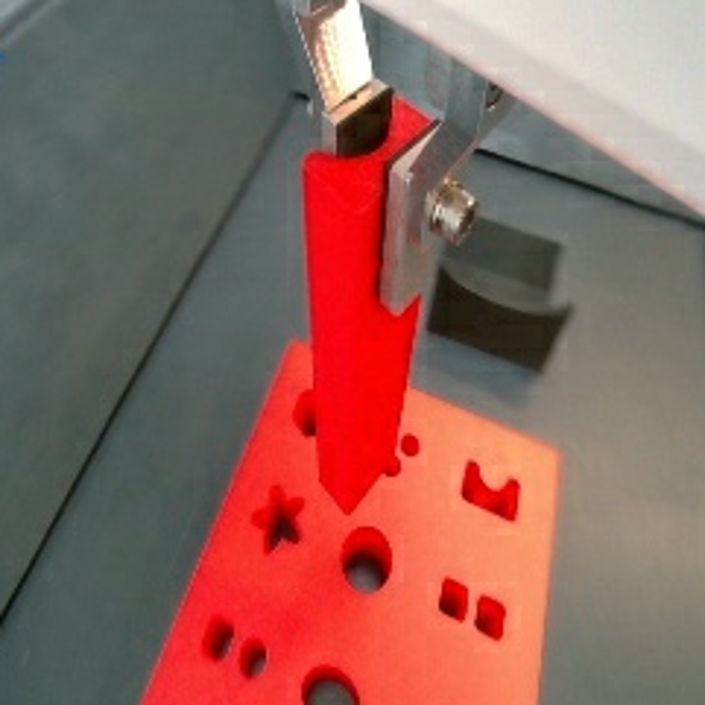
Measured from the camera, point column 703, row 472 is 16.0 in away.
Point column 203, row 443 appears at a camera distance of 16.0 in.
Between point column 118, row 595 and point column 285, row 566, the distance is 5.6 in.
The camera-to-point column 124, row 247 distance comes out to 15.8 in.
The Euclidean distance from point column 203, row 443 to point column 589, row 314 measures 15.7 in.
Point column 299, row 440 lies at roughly 14.0 in from the camera.
